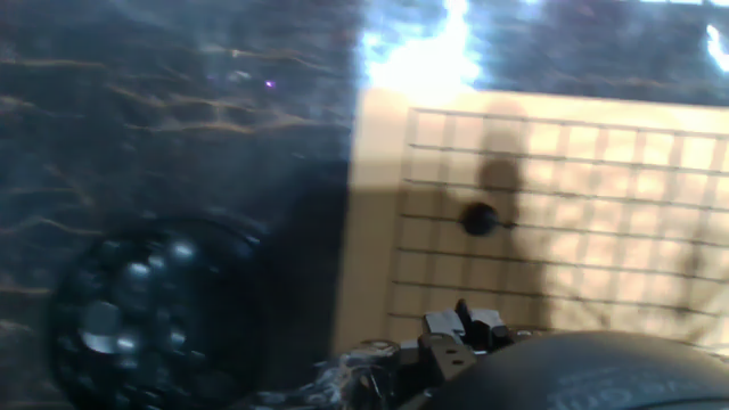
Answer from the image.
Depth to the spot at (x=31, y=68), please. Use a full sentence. Looking through the camera, the spot at (x=31, y=68) is about 31.9 cm away.
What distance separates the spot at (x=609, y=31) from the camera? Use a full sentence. From where the picture was taken, the spot at (x=609, y=31) is about 31.4 cm away.
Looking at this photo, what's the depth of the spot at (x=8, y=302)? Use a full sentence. The camera sees the spot at (x=8, y=302) at a depth of 34.0 cm.
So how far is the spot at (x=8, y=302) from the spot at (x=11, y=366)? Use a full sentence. From the spot at (x=8, y=302) to the spot at (x=11, y=366) it is 4.5 cm.
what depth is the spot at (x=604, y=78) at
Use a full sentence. The camera's distance to the spot at (x=604, y=78) comes out to 31.8 cm.
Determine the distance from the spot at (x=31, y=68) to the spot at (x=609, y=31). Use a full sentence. The direct distance between the spot at (x=31, y=68) and the spot at (x=609, y=31) works out to 35.5 cm.
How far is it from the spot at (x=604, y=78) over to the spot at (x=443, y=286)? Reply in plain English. Straight-line distance, the spot at (x=604, y=78) to the spot at (x=443, y=286): 16.3 cm.
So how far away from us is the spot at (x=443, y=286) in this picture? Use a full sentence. The camera's distance to the spot at (x=443, y=286) comes out to 33.7 cm.
